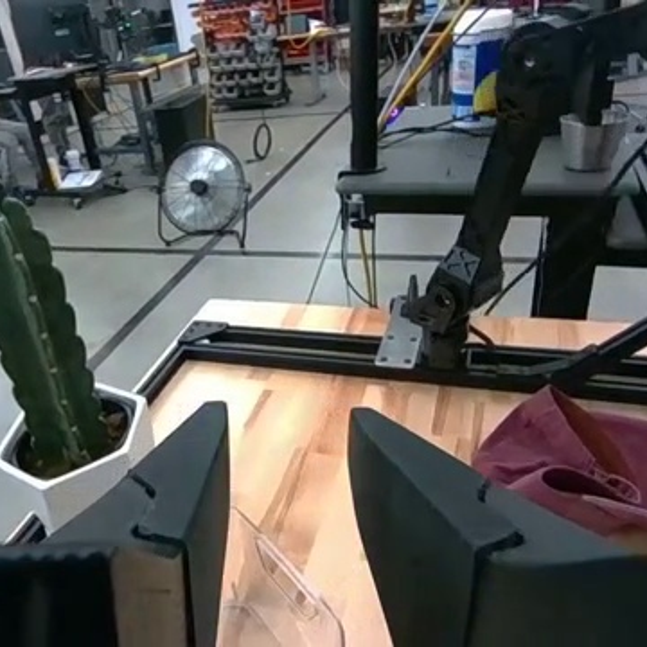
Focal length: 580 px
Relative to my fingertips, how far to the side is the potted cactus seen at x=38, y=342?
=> left: 172 mm
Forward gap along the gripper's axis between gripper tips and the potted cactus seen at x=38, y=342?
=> roughly 331 mm
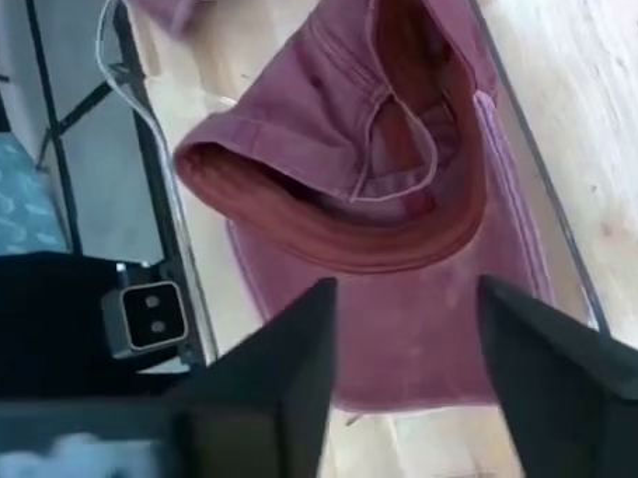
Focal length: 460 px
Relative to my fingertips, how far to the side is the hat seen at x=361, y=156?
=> left: 16 mm
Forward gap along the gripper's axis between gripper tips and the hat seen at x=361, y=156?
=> roughly 150 mm
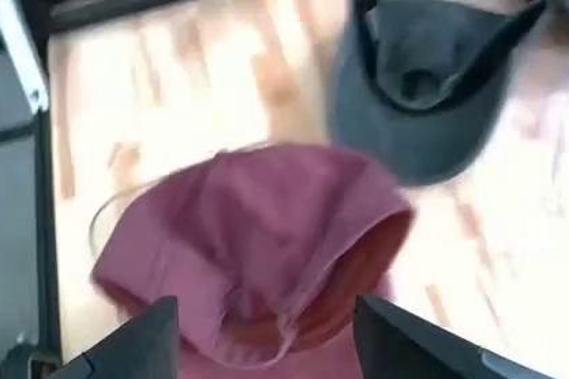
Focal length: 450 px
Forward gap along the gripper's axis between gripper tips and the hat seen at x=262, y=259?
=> roughly 179 mm
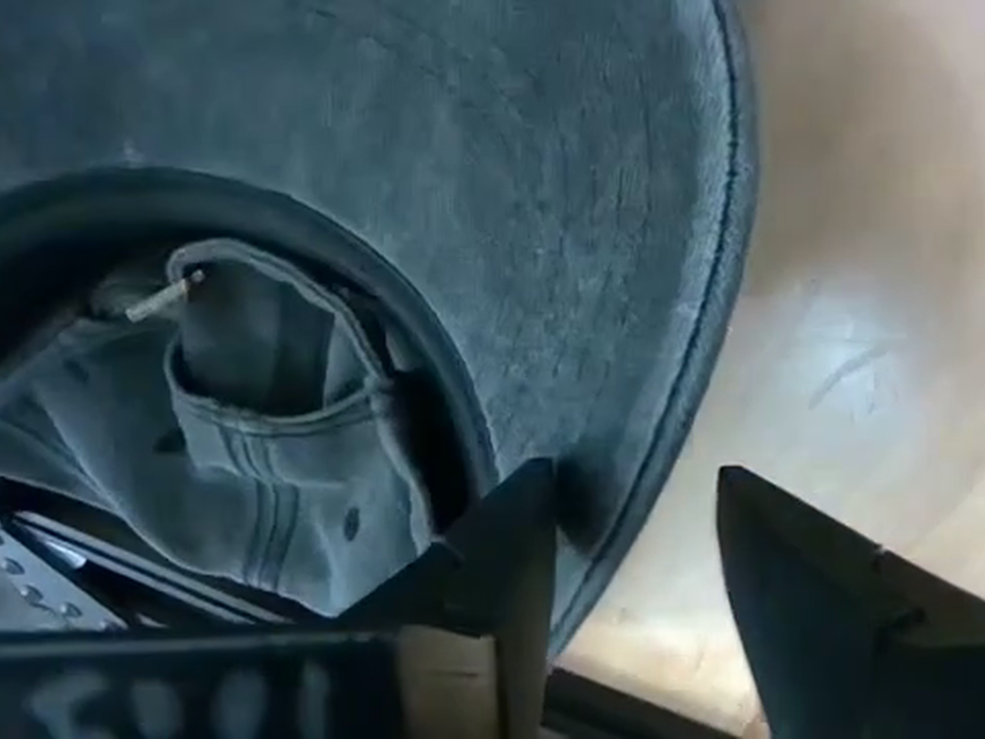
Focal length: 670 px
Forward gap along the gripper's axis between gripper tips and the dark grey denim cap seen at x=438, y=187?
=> roughly 35 mm
